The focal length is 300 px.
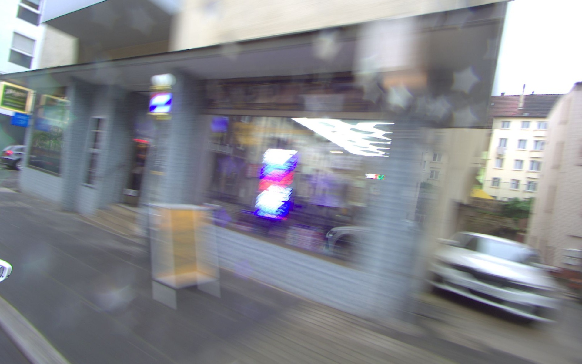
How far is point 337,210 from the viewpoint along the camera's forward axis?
494 centimetres

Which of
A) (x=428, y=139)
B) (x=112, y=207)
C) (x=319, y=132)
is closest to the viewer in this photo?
(x=428, y=139)

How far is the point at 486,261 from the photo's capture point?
5828mm

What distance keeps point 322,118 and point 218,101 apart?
2.27 m

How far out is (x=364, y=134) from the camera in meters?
7.79

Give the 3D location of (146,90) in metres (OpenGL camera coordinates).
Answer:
(-3.54, 2.32, -7.24)

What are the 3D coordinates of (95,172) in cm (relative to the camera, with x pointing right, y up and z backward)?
(-485, 42, -739)

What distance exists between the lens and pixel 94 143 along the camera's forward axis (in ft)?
25.1

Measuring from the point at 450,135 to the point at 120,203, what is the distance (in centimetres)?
802

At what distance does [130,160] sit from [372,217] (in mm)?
6812

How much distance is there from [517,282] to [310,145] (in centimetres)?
597

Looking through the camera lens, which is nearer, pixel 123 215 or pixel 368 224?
pixel 368 224

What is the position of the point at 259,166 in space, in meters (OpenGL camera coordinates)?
(-0.79, 0.55, -7.25)

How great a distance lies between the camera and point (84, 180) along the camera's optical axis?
7720 mm

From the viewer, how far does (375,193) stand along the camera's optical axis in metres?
3.77

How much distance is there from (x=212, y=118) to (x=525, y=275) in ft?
21.0

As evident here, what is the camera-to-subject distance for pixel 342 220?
497cm

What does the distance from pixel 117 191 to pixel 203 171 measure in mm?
3315

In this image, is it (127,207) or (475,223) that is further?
(475,223)

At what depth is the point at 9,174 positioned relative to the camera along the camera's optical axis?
588 inches

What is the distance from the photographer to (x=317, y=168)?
984 centimetres

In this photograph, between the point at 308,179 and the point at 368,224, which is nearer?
the point at 368,224

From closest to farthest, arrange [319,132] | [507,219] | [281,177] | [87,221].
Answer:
1. [281,177]
2. [87,221]
3. [319,132]
4. [507,219]
